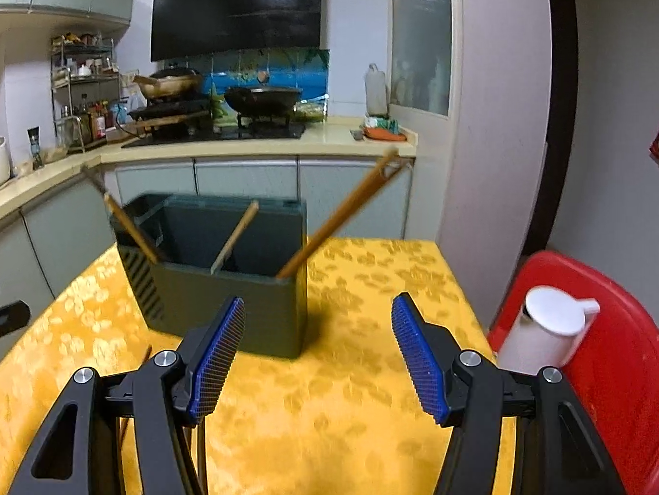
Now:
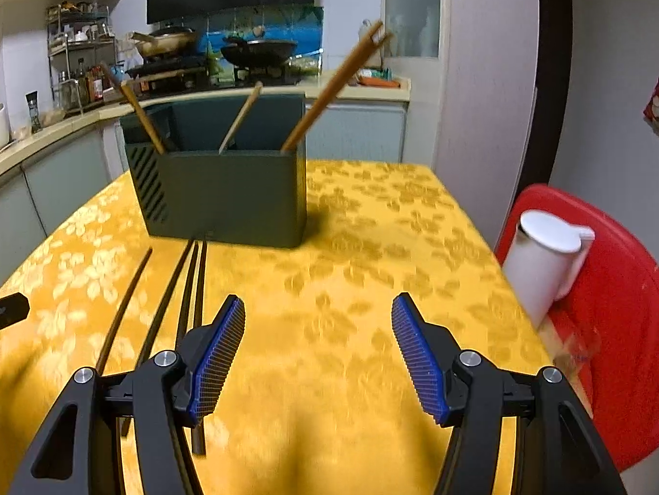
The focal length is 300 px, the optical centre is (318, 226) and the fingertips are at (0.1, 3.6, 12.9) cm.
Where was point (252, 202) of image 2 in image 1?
[251, 319]
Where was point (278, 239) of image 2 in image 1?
[278, 351]
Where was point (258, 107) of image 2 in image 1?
[256, 222]
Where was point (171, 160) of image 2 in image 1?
[164, 270]
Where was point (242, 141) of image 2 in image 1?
[238, 253]
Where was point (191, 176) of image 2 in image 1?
[186, 289]
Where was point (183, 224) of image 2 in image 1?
[181, 325]
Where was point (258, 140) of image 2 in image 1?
[255, 251]
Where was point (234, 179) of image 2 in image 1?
[231, 296]
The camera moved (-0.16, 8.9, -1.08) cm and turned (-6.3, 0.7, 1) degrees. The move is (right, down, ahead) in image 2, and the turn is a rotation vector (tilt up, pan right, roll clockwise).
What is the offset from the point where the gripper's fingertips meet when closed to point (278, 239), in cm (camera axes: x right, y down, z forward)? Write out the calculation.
Same point in image 1: (278, 351)
Lens distortion: too large to triangulate
Depth by eye ≈ 33.0 cm
Right of the camera = (x − centre x) × depth ÷ focal length = (278 − 318) × 33.0 ÷ 300 = -4.4 cm
Down from the camera = (y − centre y) × depth ÷ focal length = (239 − 226) × 33.0 ÷ 300 = 1.4 cm
From the fingertips = (right, down, depth) − fingertips = (-4.4, 1.4, 33.0) − (0.1, 3.6, 12.9) = (-4.5, -2.2, 20.1) cm
Would the fingertips close on that exact spot? no
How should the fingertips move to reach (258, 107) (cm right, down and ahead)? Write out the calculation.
Same point in image 1: (256, 222)
Lens distortion: too large to triangulate
Depth by eye ≈ 29.3 cm
Right of the camera ≈ -6.3 cm
Down from the camera ≈ -12.5 cm
From the fingertips = (right, down, depth) − fingertips = (-6.3, -12.5, 29.3) − (0.1, 3.6, 12.9) = (-6.4, -16.1, 16.4) cm
Would the fingertips close on that exact spot? no
